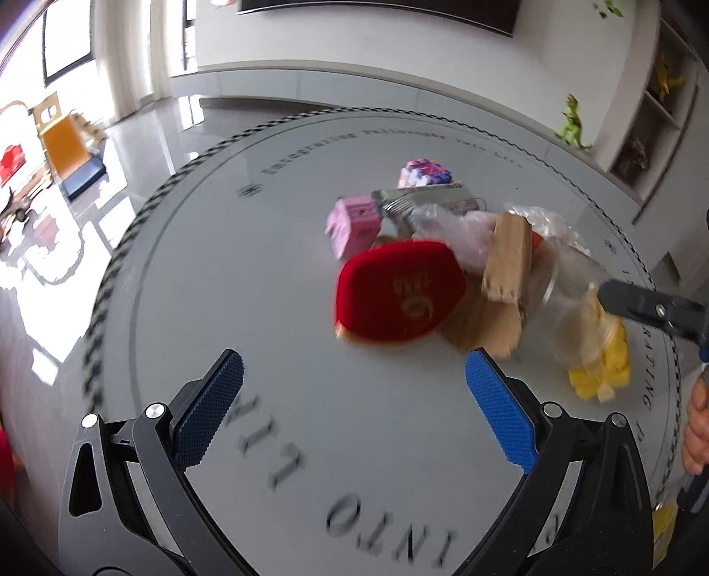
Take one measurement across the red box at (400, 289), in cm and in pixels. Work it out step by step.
True span ≈ 6.0 cm
Edge pixels: (400, 241), (400, 342)
Span in pixels = 342 - 241 = 101 px
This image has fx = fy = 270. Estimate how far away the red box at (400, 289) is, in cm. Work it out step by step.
Depth = focal length · true span / span in pixels = 270 · 6.0 / 101 = 16.0 cm
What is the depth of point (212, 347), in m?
0.16
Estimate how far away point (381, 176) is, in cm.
29.7
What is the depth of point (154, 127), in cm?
148.2
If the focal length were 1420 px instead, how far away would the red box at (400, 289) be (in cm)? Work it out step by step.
Depth = focal length · true span / span in pixels = 1420 · 6.0 / 101 = 84.4 cm
